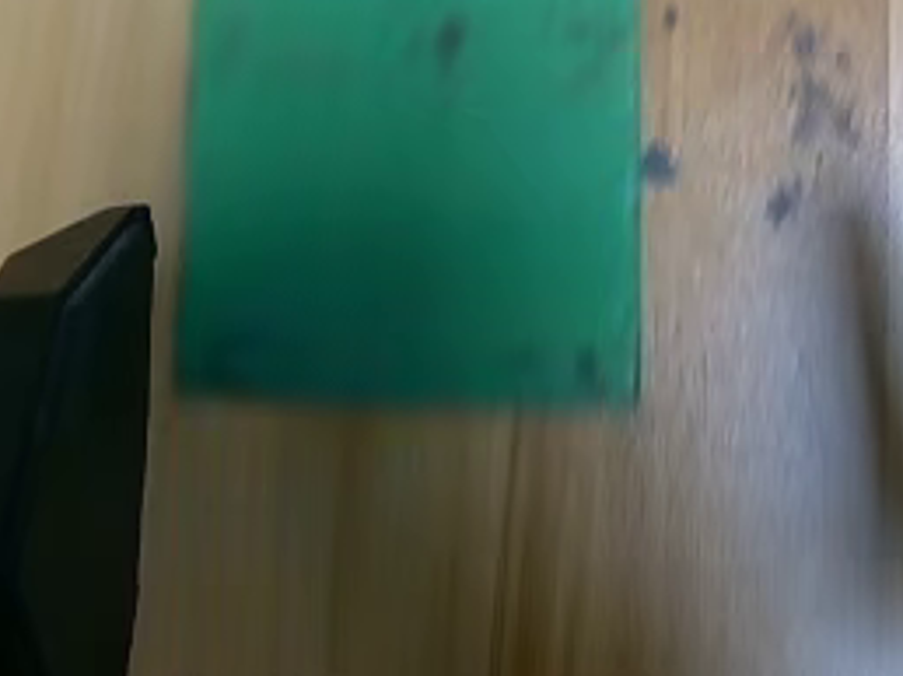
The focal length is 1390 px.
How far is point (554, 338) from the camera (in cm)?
14.5
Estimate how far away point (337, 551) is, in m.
0.146
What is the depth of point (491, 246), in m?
0.148
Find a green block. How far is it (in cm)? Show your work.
Pixel: (411, 169)
Edges: (183, 175), (645, 175)
Size in pixels = 645 - 183 = 462 px
Real size ≈ 5.1 cm
Depth = focal length · real size / size in pixels = 1390 · 5.1 / 462 = 15.3 cm
